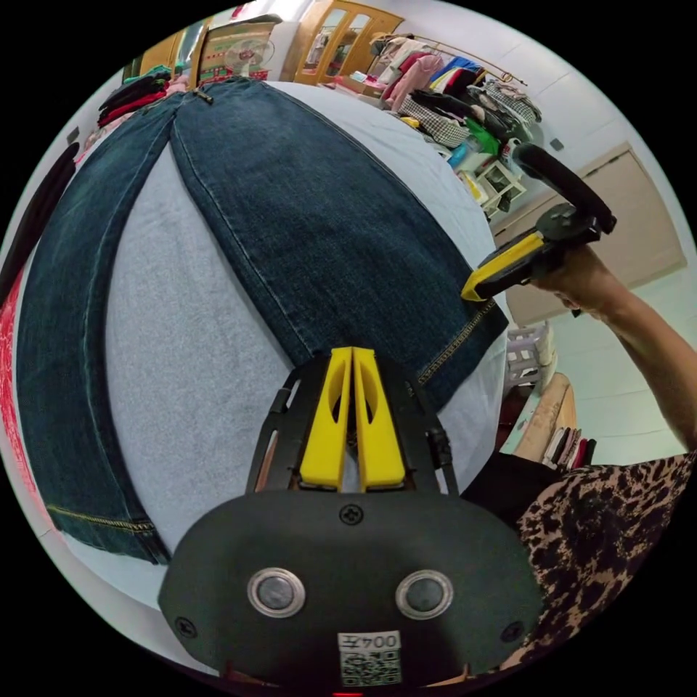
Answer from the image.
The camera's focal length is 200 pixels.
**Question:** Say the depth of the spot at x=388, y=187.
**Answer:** roughly 29.7 cm

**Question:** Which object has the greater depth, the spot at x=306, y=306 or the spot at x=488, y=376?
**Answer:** the spot at x=488, y=376

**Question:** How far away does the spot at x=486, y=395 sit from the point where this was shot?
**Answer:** roughly 30.1 cm

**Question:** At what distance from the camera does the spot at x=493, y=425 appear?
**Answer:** roughly 30.9 cm

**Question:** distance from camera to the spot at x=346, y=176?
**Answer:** roughly 27.1 cm

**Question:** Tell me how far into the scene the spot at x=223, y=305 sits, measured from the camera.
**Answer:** roughly 18.7 cm

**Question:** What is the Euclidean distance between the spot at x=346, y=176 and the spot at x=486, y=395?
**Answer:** roughly 44.8 cm

